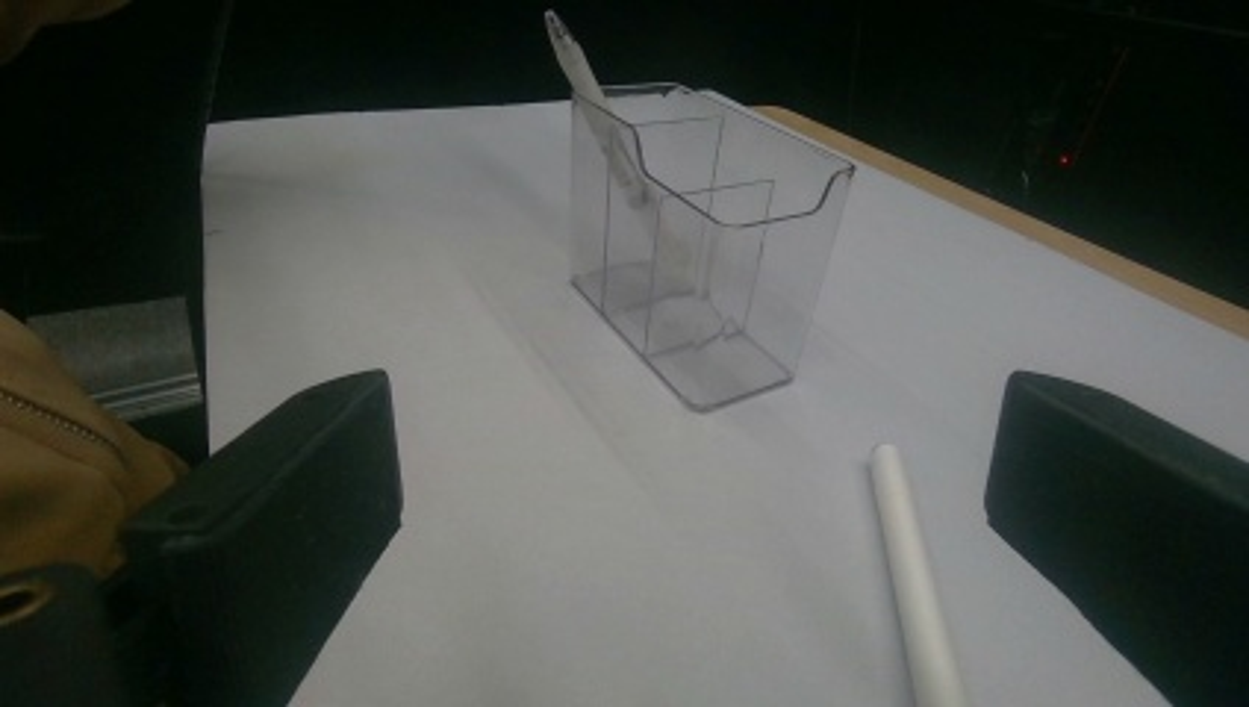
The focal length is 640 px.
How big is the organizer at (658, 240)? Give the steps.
True span ≈ 12.4 cm
Edges: (647, 360), (725, 100)
Apparent span = sqrt((725 - 647)^2 + (360 - 100)^2) = 271 px
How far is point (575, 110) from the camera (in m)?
0.291
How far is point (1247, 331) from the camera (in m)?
0.396
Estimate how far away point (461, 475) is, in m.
0.235
